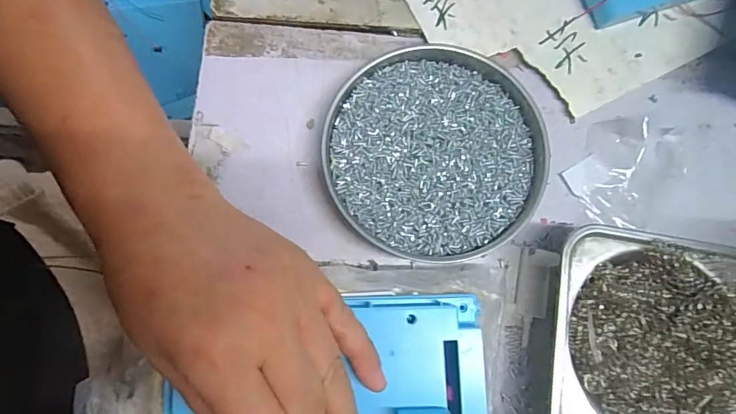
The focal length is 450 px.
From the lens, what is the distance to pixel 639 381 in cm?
24.1

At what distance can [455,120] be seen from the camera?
300 millimetres

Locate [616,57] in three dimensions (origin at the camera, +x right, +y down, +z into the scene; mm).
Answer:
(173, -104, 314)

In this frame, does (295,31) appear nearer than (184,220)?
No

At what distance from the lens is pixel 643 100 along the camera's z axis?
31.2 cm

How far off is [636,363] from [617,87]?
7.16 inches

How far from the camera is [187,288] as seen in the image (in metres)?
0.17

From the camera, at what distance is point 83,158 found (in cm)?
19.8

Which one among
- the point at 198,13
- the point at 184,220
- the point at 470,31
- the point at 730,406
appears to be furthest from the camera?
the point at 198,13

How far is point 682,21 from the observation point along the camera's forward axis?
32.1cm

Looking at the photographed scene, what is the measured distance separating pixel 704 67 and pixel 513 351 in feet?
0.79

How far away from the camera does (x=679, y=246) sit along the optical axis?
253 millimetres

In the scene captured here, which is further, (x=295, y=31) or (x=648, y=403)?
(x=295, y=31)

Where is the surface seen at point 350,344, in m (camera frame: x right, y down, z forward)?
(-0.008, 0.063, 0.208)

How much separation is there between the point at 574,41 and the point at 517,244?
0.488 ft

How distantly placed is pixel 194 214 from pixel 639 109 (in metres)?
0.29

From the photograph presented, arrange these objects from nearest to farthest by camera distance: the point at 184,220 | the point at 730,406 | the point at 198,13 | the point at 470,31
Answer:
the point at 184,220, the point at 730,406, the point at 470,31, the point at 198,13

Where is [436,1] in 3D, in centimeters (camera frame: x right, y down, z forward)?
(4.8, -14.4, 31.7)

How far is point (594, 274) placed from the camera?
0.25m

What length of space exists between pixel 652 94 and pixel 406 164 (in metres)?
0.18

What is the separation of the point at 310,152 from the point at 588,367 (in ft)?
0.68

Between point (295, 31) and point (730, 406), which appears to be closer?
point (730, 406)

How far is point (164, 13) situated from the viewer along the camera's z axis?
22.27 inches
